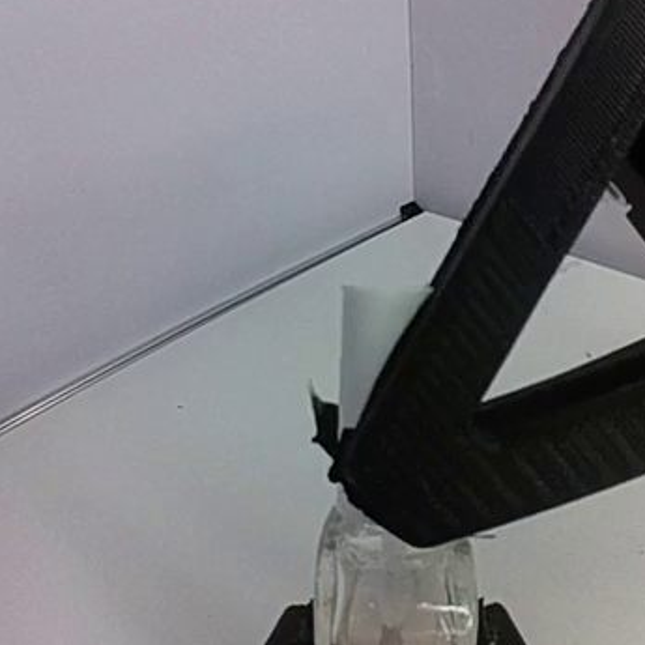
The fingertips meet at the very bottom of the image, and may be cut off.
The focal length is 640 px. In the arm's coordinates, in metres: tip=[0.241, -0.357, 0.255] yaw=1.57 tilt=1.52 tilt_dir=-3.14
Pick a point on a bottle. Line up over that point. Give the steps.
Bottle: at (393, 604)
Going straight down, the gripper lands at: (403, 626)
Error right in the picture ≈ -0.001 m
Error up in the picture ≈ -0.008 m, ignoring height (the point only appears above the landing spot because of the viewpoint)
Picture right, in the arm's axes = (cos(yaw), sin(yaw)) = (cos(1.57), sin(1.57)) = (0.001, 1.000)
Picture up, in the arm's axes = (-sin(yaw), cos(yaw)) = (-1.000, 0.001)
Move = error right × picture right + error up × picture up = -0.001 × (0.001, 1.000) + (-0.008) × (-1.000, 0.001) = (0.008, -0.001) m
Goal = tip + move = (0.241, -0.357) + (0.008, -0.001) = (0.249, -0.358) m
Length of the move = √(0.008² + (-0.001)²) = 0.008 m
Lined up to begin with (within 0.02 m)? 0.008 < 0.02, so yes
